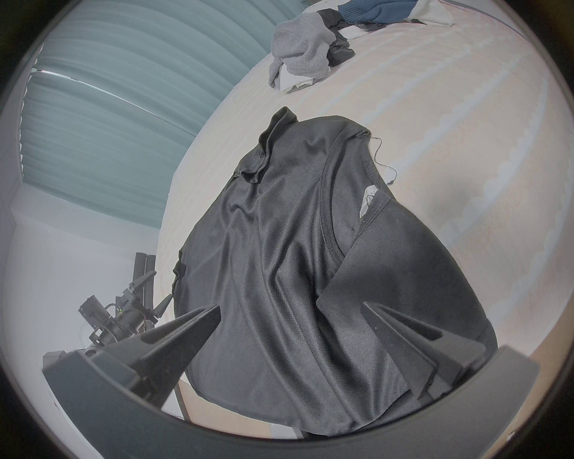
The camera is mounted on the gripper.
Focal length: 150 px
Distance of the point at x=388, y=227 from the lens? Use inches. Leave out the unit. 4.3
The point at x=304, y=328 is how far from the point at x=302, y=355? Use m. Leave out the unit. 0.034
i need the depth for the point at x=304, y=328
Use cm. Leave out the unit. 12.6
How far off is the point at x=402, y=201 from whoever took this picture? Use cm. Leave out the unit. 11.6
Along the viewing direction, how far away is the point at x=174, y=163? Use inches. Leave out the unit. 53.2
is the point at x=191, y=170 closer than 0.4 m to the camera no
